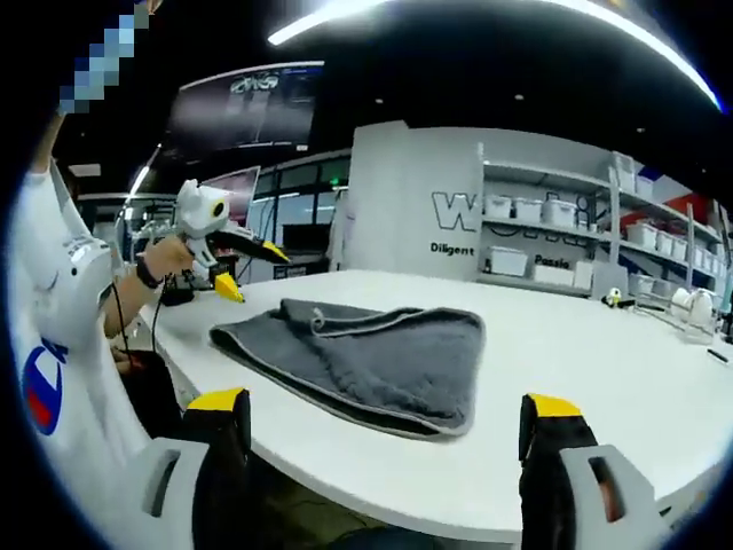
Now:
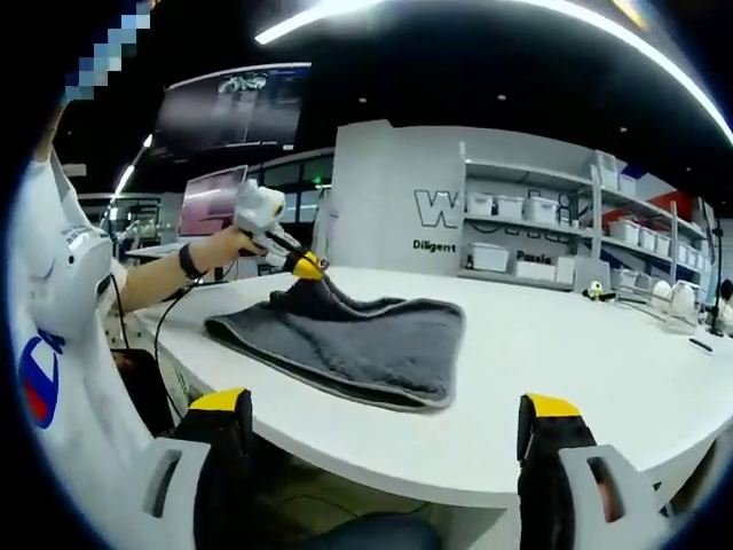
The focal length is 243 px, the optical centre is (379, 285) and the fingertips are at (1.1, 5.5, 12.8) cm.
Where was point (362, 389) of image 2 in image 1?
[373, 414]
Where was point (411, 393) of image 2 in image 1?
[426, 420]
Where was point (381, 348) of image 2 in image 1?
[395, 365]
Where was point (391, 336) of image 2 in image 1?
[406, 350]
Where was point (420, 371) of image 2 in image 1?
[438, 394]
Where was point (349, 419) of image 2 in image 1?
[359, 447]
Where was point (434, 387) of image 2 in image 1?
[451, 412]
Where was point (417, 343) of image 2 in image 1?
[434, 358]
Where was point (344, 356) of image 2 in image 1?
[355, 375]
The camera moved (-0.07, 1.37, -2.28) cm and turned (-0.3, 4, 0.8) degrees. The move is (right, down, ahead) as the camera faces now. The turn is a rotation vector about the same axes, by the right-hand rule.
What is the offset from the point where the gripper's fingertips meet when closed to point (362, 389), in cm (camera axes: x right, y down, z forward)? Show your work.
In image 1: (373, 414)
Lens distortion: too large to triangulate
Estimated depth: about 22.4 cm
Right of the camera: about -1.6 cm
Down from the camera: about 10.3 cm
Offset = (right, down, depth) - fingertips = (-1.6, 10.3, 22.4) - (1.1, 5.5, 12.8) = (-2.7, 4.8, 9.6) cm
Between the fingers? no
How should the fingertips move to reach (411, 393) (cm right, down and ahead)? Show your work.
In image 1: (426, 420)
Lens distortion: too large to triangulate
Estimated depth: about 20.9 cm
Right of the camera: about 3.0 cm
Down from the camera: about 10.1 cm
Offset = (right, down, depth) - fingertips = (3.0, 10.1, 20.9) - (1.1, 5.5, 12.8) = (1.9, 4.6, 8.1) cm
Between the fingers? no
